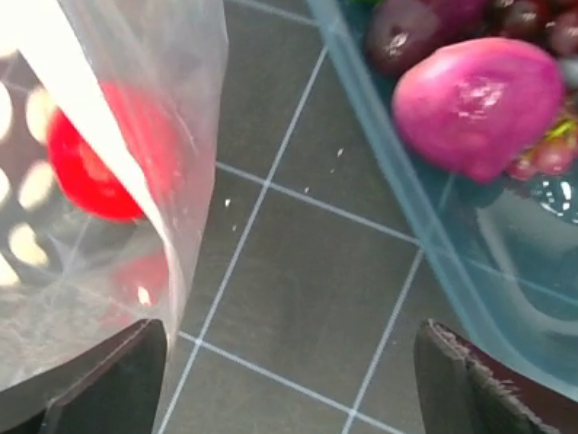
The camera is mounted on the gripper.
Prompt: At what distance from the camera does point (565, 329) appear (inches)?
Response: ~12.4 in

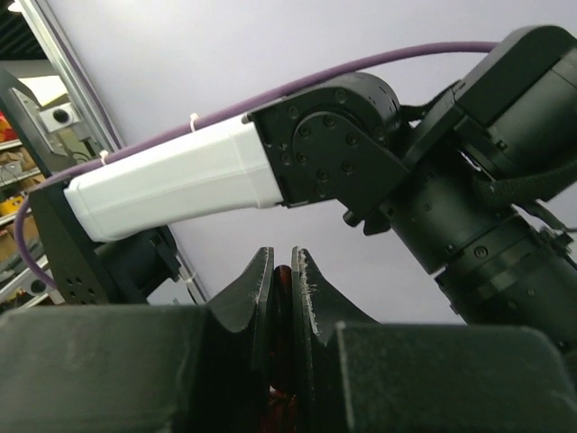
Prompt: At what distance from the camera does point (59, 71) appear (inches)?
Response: ~23.7 in

